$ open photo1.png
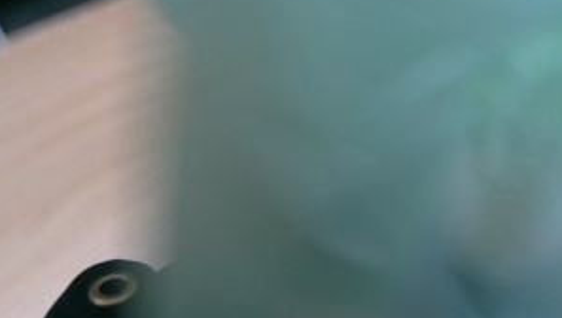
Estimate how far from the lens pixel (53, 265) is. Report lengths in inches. Approximately 9.4 inches
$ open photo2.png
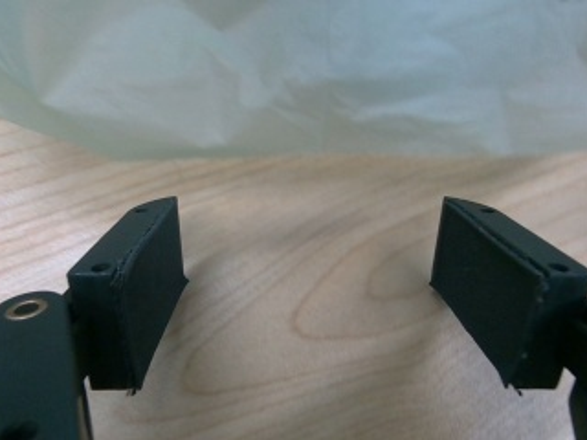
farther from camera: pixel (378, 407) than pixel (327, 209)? No
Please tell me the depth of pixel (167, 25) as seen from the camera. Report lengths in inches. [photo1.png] Approximately 16.1 inches
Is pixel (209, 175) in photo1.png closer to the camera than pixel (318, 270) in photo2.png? No
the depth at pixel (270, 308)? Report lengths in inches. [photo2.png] Approximately 5.6 inches
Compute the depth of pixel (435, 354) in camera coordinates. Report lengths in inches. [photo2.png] Approximately 5.5 inches
